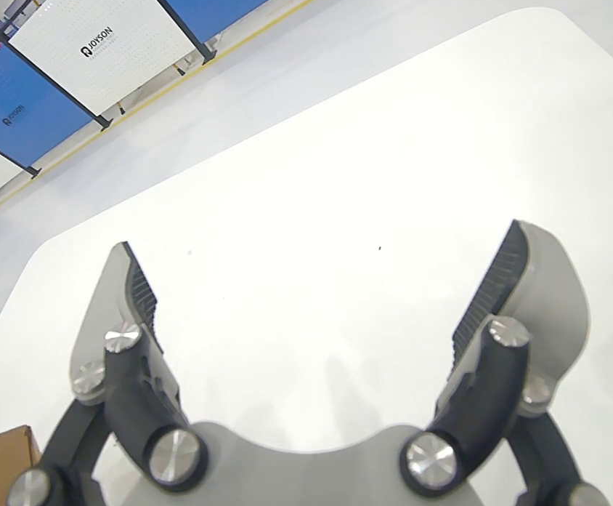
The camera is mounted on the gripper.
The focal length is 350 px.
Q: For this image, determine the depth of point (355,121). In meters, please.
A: Depth: 0.412 meters.
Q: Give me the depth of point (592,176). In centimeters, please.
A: Approximately 24.6 centimeters.
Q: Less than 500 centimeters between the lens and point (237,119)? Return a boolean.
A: true
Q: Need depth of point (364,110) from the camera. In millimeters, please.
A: 412 millimeters from the camera.
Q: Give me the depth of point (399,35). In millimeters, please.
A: About 1716 millimeters from the camera.
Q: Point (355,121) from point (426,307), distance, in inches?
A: That's roughly 9.8 inches.
